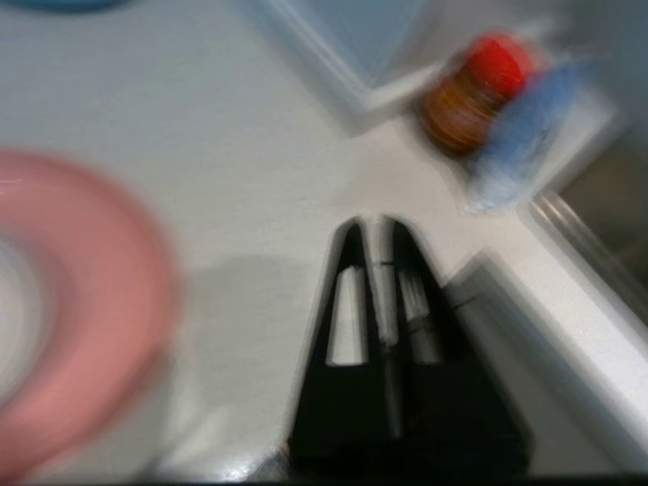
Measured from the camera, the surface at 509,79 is 34.7 cm away.
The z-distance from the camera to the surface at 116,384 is 26.3 cm.
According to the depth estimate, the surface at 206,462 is 26.1 cm from the camera.
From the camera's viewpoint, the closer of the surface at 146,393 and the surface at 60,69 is the surface at 146,393.
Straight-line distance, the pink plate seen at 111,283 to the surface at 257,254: 9.9 cm.
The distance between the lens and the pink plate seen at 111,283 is 28.5 cm.
